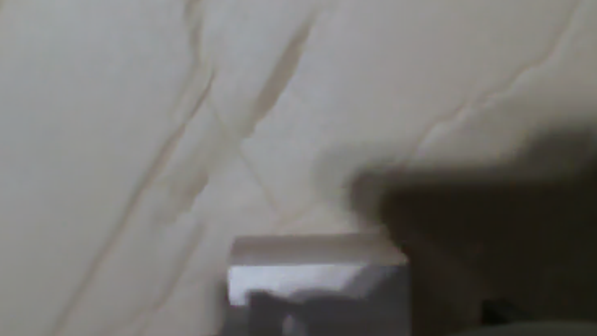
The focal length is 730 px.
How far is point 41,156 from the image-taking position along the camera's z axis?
0.958 ft

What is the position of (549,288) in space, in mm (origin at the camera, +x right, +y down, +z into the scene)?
(101, 48, 309)

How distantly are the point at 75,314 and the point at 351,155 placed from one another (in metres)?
0.132

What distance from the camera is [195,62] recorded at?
0.957 ft

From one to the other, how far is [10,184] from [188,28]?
0.318 ft

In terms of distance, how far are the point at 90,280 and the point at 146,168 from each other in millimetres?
53

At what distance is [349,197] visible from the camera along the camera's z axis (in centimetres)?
30.1

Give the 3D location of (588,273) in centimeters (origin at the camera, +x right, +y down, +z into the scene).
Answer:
(11.6, 4.2, 30.9)

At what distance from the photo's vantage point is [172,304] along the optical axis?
30.2 centimetres

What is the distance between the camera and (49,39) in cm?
28.7

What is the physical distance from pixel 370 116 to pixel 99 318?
140 millimetres

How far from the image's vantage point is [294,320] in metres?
0.240

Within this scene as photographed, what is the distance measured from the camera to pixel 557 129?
30.2cm

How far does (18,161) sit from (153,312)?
0.083 m

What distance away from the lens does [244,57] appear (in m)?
0.293

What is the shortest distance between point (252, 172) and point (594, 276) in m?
0.144

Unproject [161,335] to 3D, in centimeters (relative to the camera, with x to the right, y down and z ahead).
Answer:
(-5.7, 6.9, 30.4)

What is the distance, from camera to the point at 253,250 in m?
0.277
